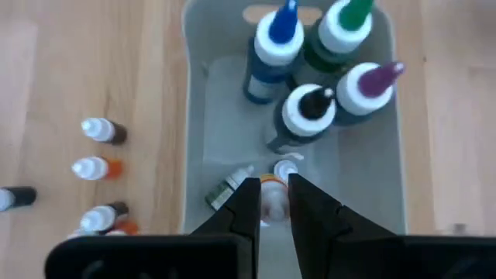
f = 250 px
Question: What gripper opening do I need for the orange small bottle at 91,167? Report lengths in cm.
Answer: 1.7 cm

Question: What's the z-distance of the orange small bottle at 91,167 from the camera? Report lengths in cm.
Answer: 18.3 cm

Question: The small white-capped bottle at 102,130 — how wide is it in reality? Report lengths in cm.
Answer: 1.7 cm

Question: What would the small white-capped bottle at 102,130 measure tip to tip? Report lengths in cm.
Answer: 3.6 cm

Question: What's the biggest dimension of the orange small bottle at 91,167? Report lengths in cm.
Answer: 3.7 cm

